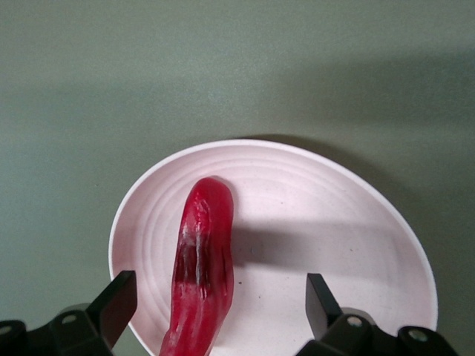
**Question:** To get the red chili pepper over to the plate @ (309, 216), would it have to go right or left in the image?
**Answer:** right

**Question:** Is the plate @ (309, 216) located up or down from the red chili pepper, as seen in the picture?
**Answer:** up

